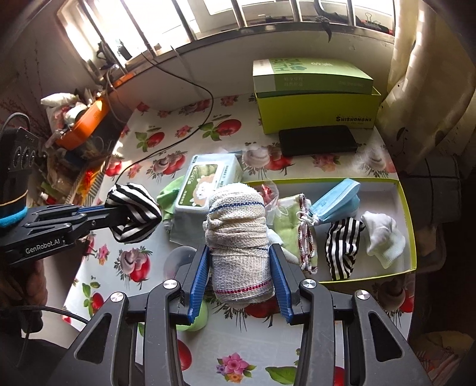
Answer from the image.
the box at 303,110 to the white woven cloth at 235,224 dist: 0.321 m
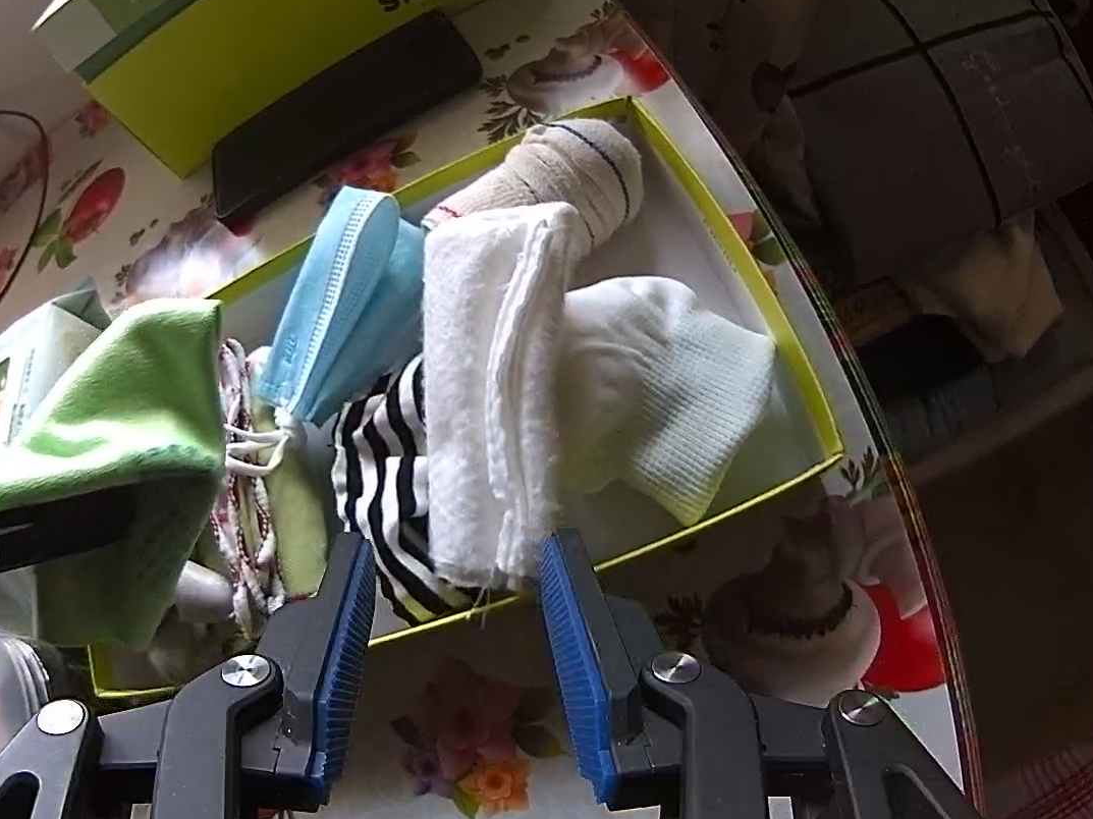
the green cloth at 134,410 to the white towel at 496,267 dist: 0.100 m
